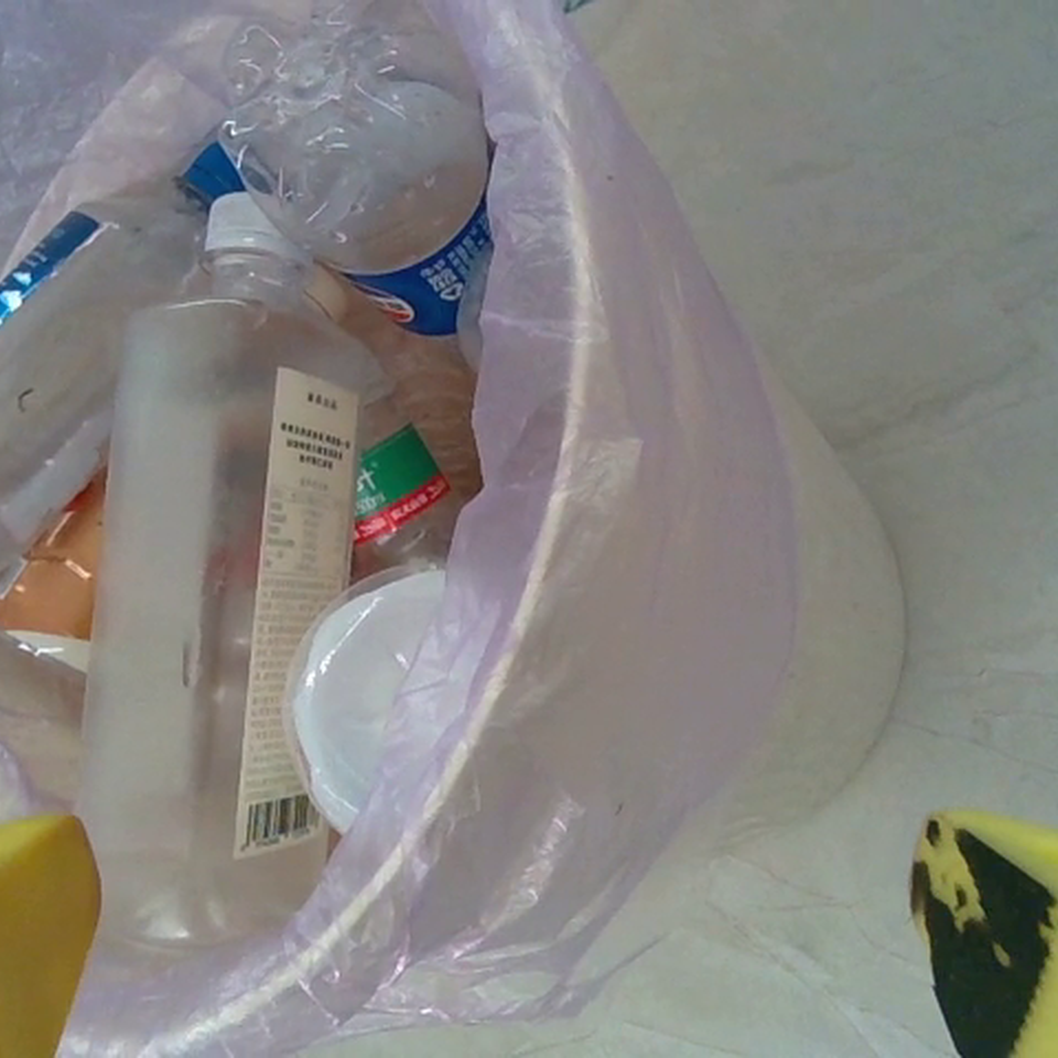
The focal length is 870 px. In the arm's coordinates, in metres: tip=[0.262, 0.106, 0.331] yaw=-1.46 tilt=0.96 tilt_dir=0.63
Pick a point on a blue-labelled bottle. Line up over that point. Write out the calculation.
Blue-labelled bottle: at (386, 199)
Where the gripper would land: (970, 833)
Offset right in the picture ≈ -0.059 m
Offset up in the picture ≈ 0.143 m
Picture right, in the arm's axes = (cos(yaw), sin(yaw)) = (cos(-1.46), sin(-1.46)) = (0.111, -0.994)
Picture up, in the arm's axes = (-sin(yaw), cos(yaw)) = (0.994, 0.111)
Move = offset right × picture right + offset up × picture up = -0.059 × (0.111, -0.994) + 0.143 × (0.994, 0.111) = (0.136, 0.075) m
Goal = tip + move = (0.262, 0.106) + (0.136, 0.075) = (0.398, 0.181) m
Length of the move = √(0.136² + 0.075²) = 0.155 m
Lined up already (within 0.02 m)? 0.155 ≥ 0.02, so no
